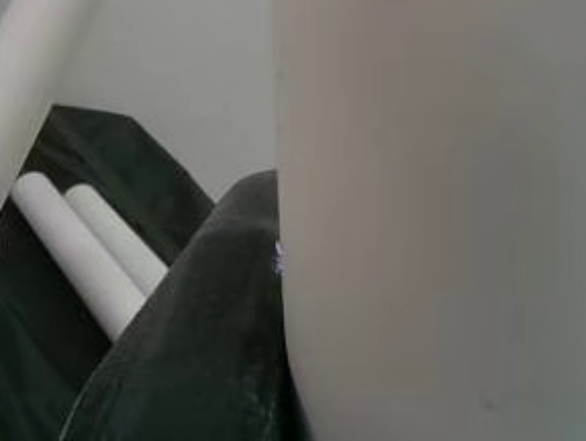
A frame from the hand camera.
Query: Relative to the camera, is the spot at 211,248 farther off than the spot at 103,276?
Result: nope
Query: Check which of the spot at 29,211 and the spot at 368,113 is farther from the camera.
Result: the spot at 29,211
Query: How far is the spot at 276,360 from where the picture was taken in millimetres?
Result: 62 millimetres
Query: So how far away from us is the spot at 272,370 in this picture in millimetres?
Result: 61 millimetres
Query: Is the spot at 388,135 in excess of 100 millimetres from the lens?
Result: nope
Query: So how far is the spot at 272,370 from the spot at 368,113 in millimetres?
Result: 21 millimetres
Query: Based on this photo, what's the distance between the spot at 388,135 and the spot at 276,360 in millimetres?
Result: 20 millimetres
